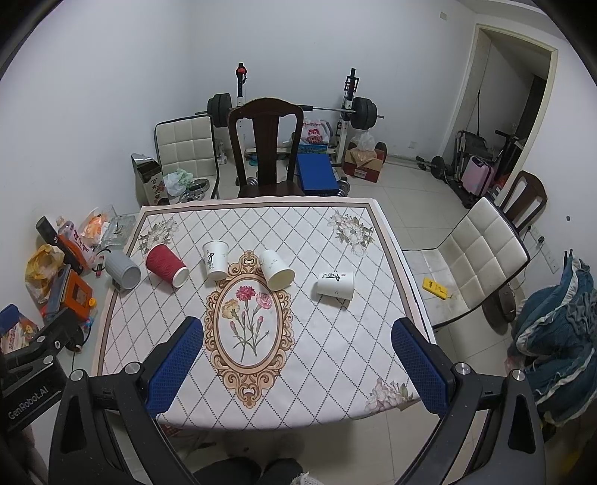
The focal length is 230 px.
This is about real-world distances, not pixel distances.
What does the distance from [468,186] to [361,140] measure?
1.495 m

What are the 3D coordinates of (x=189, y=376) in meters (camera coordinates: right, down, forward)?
(-0.241, 0.277, 0.422)

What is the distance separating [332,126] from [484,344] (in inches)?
98.07

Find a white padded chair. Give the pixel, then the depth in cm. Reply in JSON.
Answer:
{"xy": [478, 257], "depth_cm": 83.6}

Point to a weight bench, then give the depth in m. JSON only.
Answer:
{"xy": [318, 174], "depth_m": 1.808}

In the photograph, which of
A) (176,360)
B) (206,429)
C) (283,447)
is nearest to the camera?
(176,360)

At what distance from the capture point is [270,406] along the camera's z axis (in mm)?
402

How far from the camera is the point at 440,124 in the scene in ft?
7.072

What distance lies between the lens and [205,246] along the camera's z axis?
0.577 m

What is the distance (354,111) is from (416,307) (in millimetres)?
1895

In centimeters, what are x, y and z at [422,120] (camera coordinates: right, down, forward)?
(151.7, -160.9, 213.4)

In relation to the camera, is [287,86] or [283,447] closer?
[283,447]

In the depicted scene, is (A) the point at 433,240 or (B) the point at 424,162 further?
(B) the point at 424,162

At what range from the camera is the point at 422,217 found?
77.11 inches

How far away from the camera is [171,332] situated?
0.483 metres

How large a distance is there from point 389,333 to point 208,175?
1401 mm

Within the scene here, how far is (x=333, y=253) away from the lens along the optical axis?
666mm

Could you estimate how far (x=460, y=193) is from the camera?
7.331ft

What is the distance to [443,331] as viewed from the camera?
1227 mm
